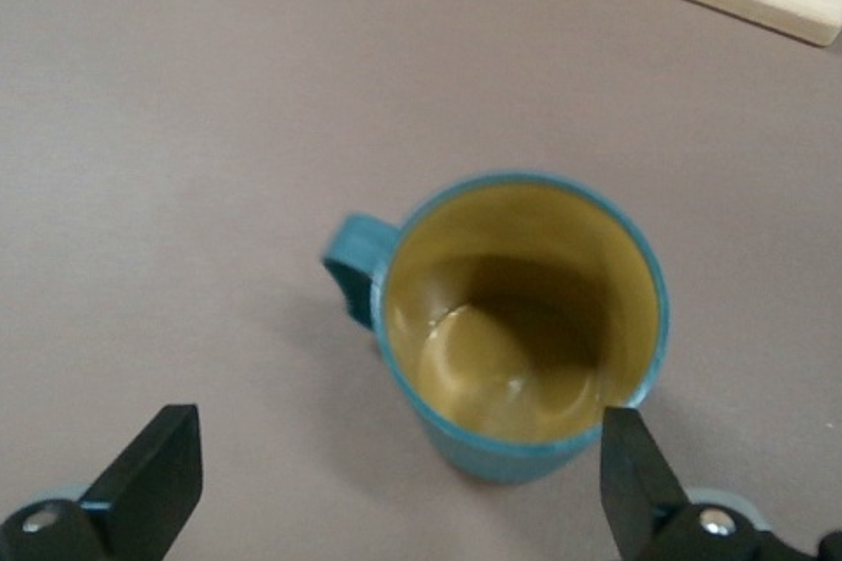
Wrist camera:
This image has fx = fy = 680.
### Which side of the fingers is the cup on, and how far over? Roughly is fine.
Right 4 cm.

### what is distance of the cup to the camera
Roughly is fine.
28 cm.

